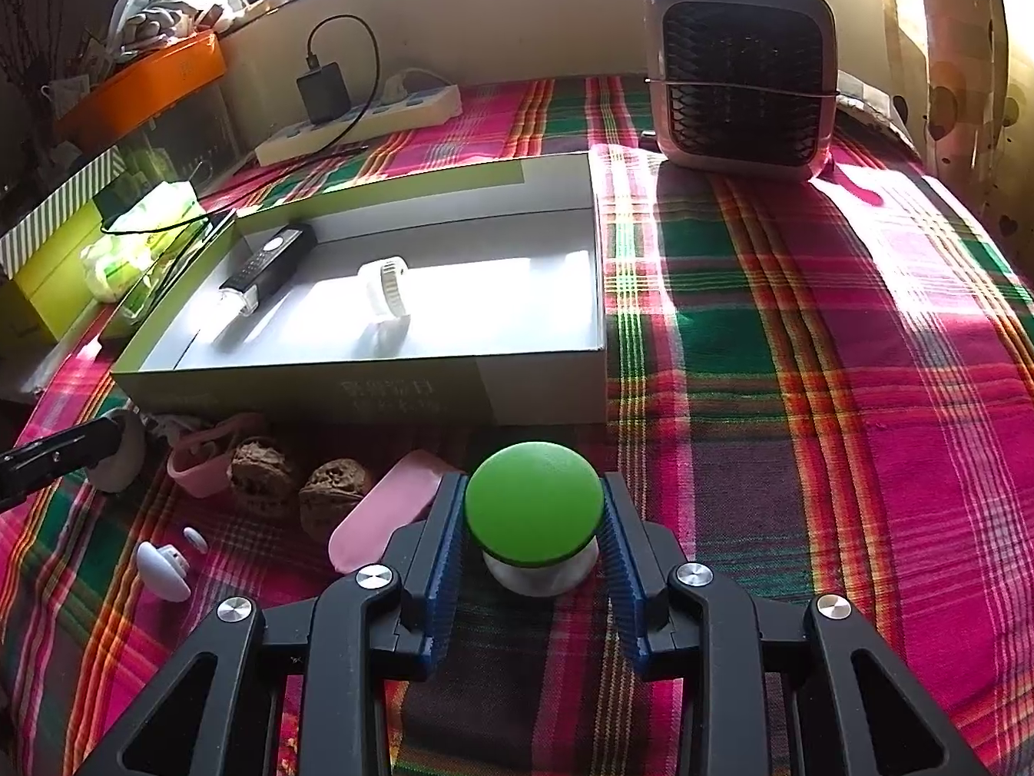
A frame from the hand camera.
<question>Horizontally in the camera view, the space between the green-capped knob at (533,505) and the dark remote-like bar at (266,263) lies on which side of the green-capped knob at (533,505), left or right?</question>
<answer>Left.</answer>
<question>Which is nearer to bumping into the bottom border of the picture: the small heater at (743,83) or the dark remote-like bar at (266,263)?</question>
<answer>The dark remote-like bar.</answer>
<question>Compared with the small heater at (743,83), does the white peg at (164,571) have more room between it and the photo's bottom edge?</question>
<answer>No.</answer>
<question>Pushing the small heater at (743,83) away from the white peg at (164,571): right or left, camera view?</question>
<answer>Right.</answer>
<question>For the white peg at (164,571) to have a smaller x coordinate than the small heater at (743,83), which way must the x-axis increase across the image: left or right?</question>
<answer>Right.</answer>
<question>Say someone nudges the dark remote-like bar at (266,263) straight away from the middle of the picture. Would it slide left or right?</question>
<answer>Left.</answer>
